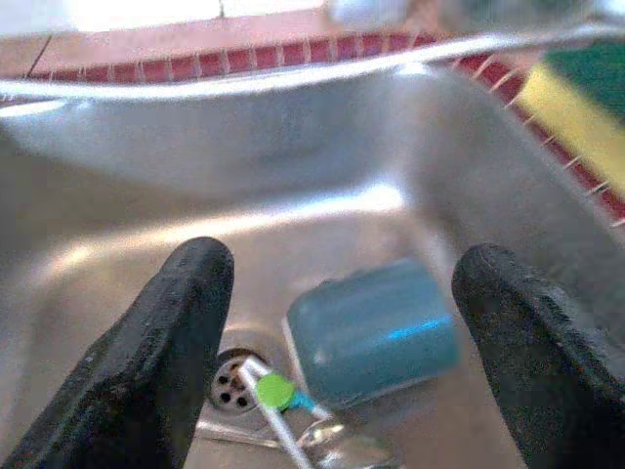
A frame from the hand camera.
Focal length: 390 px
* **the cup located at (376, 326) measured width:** 9 centimeters
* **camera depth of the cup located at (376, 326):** 22 centimeters
